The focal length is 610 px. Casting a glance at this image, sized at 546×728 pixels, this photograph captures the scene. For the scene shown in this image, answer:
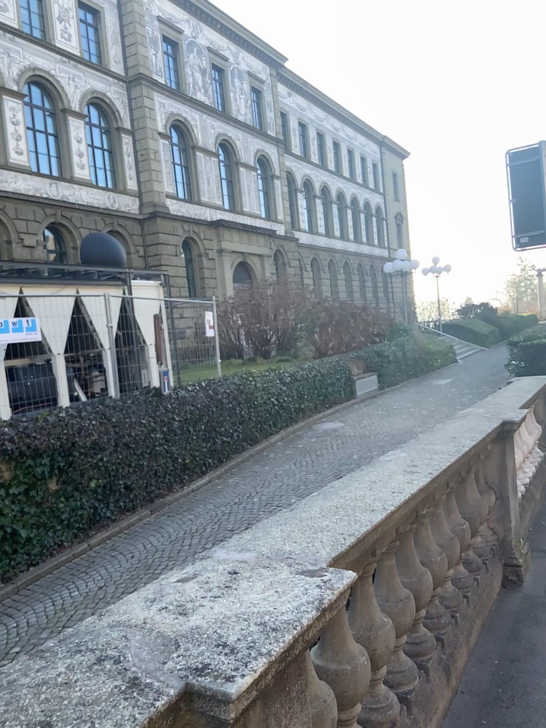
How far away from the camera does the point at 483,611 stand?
3.27 m

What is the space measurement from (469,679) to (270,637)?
2182mm

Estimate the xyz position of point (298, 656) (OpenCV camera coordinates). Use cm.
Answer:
(6, 65, 131)

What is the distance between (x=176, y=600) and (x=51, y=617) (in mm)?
255

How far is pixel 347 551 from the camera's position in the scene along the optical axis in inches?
69.3

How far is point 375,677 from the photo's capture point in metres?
2.10

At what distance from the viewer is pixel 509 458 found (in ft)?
12.8

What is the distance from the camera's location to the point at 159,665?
1.00 m

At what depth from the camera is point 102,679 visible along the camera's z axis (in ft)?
3.16

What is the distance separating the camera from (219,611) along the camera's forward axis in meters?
1.17

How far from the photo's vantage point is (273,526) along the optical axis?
5.52 feet

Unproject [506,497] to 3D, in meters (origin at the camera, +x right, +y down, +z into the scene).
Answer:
(1.49, 0.90, 3.86)

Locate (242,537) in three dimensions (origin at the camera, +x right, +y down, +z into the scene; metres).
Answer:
(-0.08, 0.48, 1.63)

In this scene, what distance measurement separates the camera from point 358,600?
2045mm
